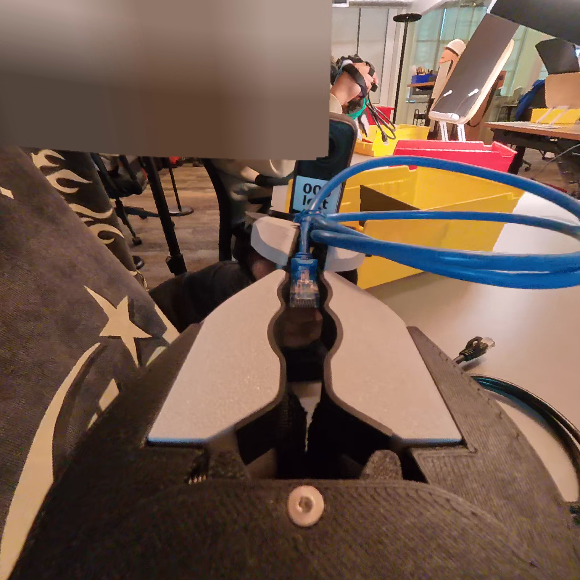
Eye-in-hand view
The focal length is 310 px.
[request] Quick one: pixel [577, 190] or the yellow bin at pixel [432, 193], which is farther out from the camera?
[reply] My answer is pixel [577, 190].
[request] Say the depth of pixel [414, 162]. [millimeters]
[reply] 197 millimeters, roughly.
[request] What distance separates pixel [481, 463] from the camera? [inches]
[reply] It's 2.3 inches away.
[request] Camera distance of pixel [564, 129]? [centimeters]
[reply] Maybe 202.2 centimeters.
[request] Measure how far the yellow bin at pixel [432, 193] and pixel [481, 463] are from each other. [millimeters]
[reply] Somewhere around 600 millimeters.
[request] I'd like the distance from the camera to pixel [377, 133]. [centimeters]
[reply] It's 122.6 centimeters away.
